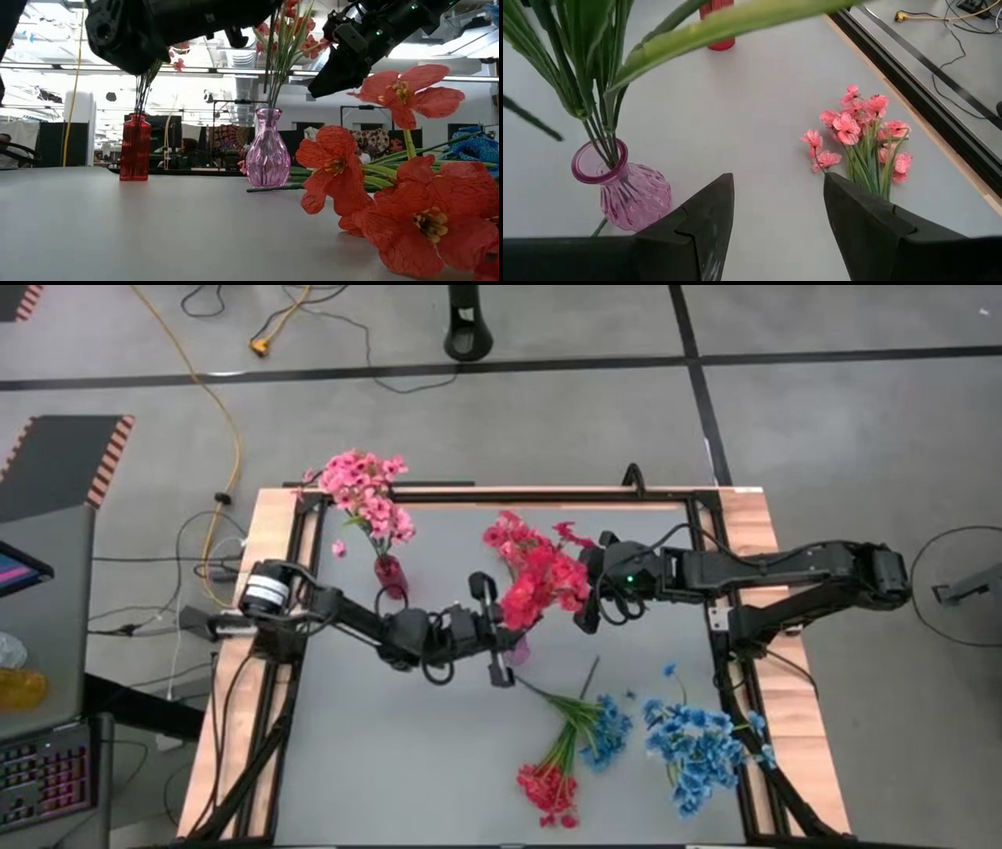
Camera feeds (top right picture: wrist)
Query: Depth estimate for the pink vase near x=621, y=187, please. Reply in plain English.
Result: Measured from the camera, the pink vase near x=621, y=187 is 196 mm away.
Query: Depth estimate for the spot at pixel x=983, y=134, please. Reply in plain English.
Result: Measured from the camera, the spot at pixel x=983, y=134 is 1455 mm away.
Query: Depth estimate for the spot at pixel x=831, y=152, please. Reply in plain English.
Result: Measured from the camera, the spot at pixel x=831, y=152 is 311 mm away.
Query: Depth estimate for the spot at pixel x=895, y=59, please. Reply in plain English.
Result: Measured from the camera, the spot at pixel x=895, y=59 is 395 mm away.
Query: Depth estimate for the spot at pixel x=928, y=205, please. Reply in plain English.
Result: Measured from the camera, the spot at pixel x=928, y=205 is 277 mm away.
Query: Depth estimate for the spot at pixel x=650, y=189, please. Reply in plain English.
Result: Measured from the camera, the spot at pixel x=650, y=189 is 225 mm away.
